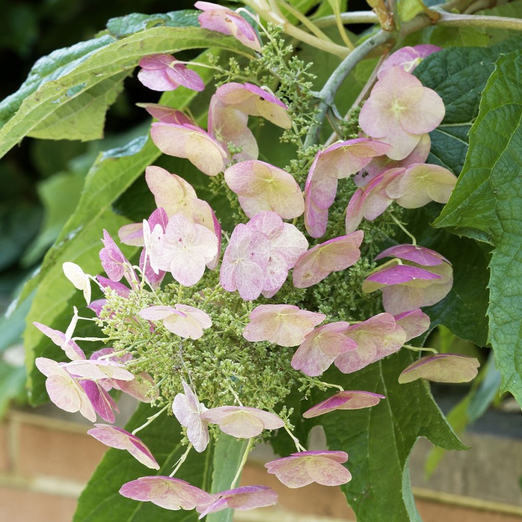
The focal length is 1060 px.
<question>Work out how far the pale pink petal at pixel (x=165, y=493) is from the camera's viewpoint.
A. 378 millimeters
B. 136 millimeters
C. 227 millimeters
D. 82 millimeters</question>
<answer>A</answer>
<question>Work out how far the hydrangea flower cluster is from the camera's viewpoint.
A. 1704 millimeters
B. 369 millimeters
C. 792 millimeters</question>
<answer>B</answer>
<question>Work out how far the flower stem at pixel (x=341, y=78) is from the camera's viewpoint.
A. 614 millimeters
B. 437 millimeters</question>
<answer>B</answer>
